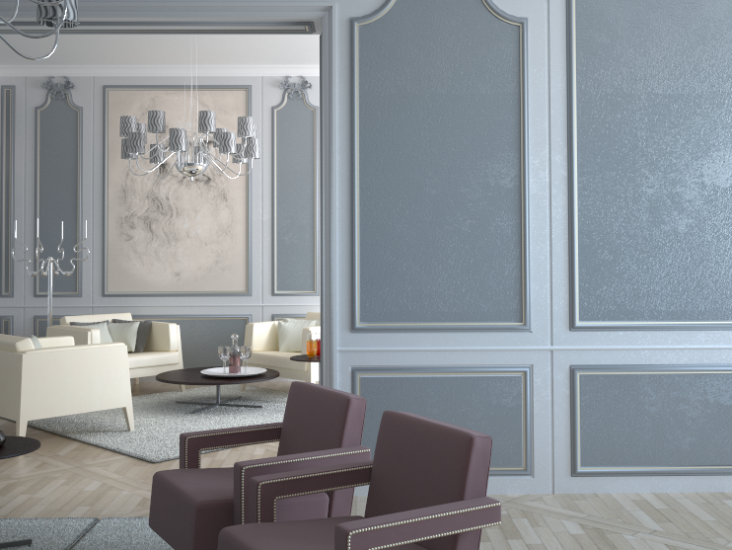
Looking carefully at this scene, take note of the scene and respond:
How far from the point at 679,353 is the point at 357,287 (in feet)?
4.94

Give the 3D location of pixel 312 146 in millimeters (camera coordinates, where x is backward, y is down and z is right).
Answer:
(-7618, -1124, -470)

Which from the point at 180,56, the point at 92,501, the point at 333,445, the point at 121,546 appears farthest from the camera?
the point at 180,56

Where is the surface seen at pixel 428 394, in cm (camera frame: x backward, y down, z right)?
(-402, 54, 29)

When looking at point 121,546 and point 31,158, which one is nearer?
point 121,546

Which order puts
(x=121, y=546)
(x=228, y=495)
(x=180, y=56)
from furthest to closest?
(x=180, y=56)
(x=121, y=546)
(x=228, y=495)

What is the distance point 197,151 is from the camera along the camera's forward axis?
664 centimetres

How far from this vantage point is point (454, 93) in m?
3.99

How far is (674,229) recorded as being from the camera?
13.2 feet

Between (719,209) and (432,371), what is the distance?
1.52 metres

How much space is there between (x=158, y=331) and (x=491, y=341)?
3796mm

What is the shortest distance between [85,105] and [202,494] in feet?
18.6

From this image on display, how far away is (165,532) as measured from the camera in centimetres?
285

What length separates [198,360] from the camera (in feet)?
25.1

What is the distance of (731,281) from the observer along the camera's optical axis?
4013 mm

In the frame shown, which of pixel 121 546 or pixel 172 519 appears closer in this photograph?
pixel 172 519

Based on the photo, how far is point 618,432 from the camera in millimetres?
4027

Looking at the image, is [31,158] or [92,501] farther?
[31,158]

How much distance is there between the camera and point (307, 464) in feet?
9.02

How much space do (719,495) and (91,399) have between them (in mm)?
3499

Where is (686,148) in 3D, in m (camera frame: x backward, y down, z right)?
(-4.00, -0.58, 1.48)

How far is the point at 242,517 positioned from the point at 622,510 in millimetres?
1872

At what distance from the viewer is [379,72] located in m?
3.98
